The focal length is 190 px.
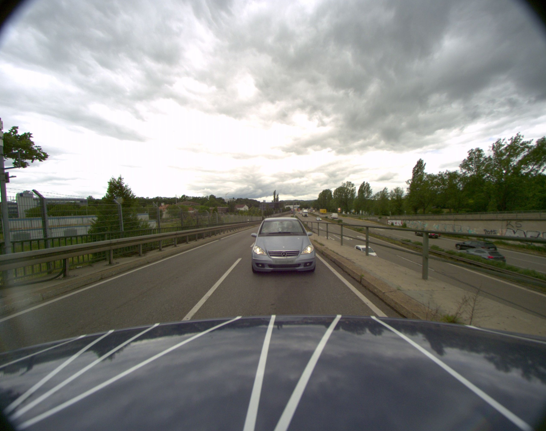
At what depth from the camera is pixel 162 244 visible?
33.7 feet

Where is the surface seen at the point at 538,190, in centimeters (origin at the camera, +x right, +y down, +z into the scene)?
(4297, -405, 3143)

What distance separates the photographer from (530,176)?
3761 cm

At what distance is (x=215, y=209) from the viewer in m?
27.0

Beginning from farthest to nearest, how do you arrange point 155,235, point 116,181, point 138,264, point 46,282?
point 116,181 → point 155,235 → point 138,264 → point 46,282

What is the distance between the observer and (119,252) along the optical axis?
6.42 meters

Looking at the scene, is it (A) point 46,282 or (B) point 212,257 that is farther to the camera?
(B) point 212,257

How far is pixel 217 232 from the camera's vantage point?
19.3 meters

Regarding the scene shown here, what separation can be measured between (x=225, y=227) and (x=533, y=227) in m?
40.1

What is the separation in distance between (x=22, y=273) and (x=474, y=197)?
7797cm

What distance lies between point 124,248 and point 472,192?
249 feet

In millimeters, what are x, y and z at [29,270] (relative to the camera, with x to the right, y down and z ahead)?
(-5156, 1172, 4096)

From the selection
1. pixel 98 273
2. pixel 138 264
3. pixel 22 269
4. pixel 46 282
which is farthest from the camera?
pixel 138 264

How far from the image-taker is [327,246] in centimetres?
950

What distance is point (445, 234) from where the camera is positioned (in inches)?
1364

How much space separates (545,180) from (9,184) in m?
57.2

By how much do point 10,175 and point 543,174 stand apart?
6884cm

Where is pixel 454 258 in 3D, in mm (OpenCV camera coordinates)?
(20327, 4828, 21721)

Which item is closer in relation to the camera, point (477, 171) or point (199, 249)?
point (199, 249)

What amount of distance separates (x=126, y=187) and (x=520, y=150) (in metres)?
62.6

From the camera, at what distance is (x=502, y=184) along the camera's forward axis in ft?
130

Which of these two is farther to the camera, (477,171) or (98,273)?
(477,171)

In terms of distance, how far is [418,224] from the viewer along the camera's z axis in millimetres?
47961
